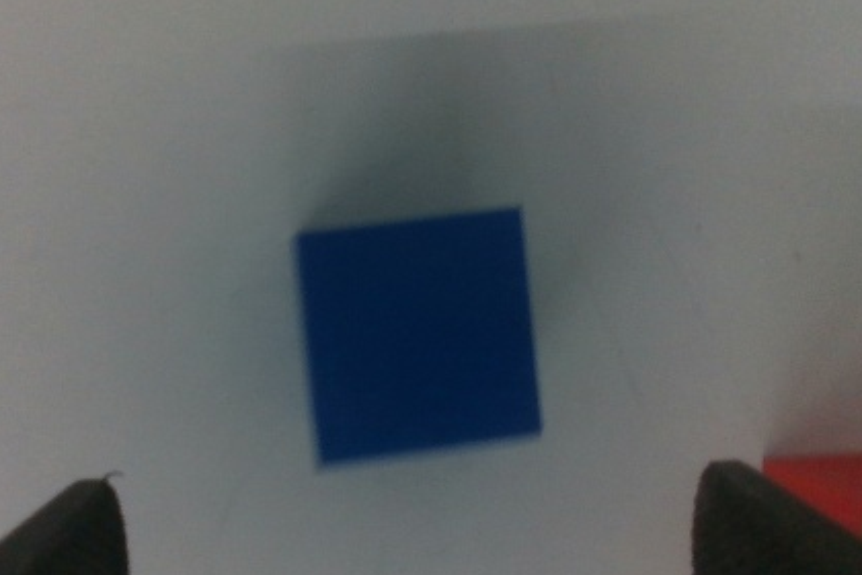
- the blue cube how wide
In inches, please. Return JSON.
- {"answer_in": 2.0}
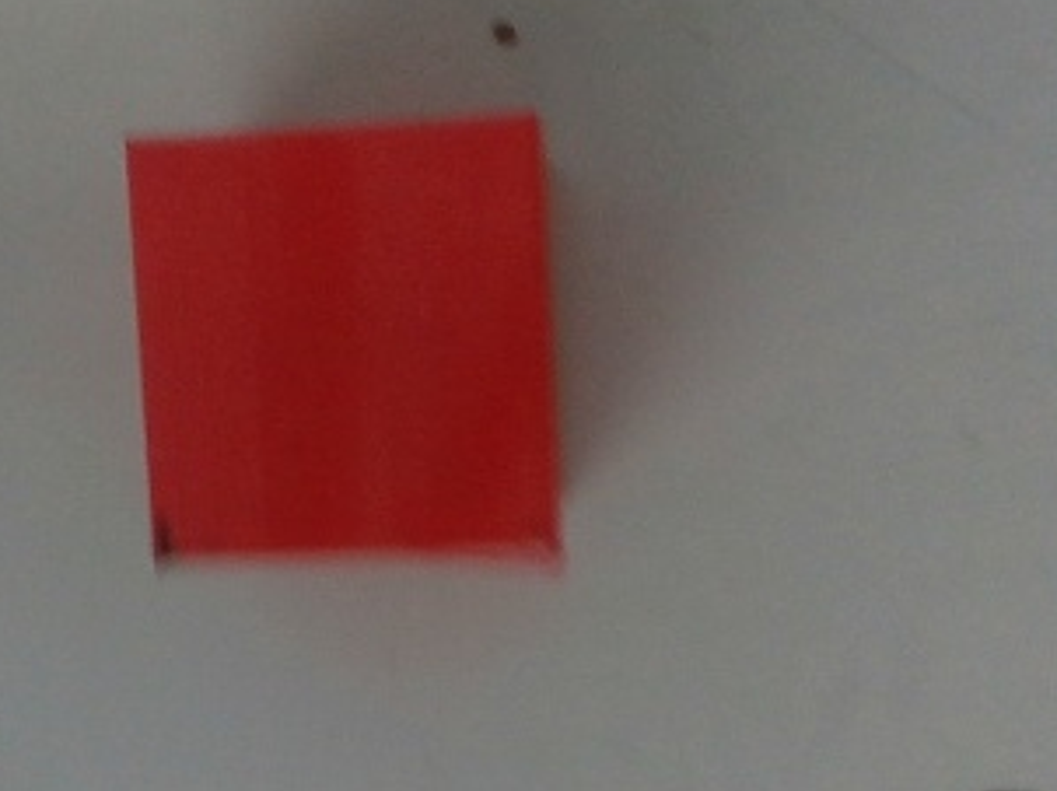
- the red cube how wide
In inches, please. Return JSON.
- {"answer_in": 1.9}
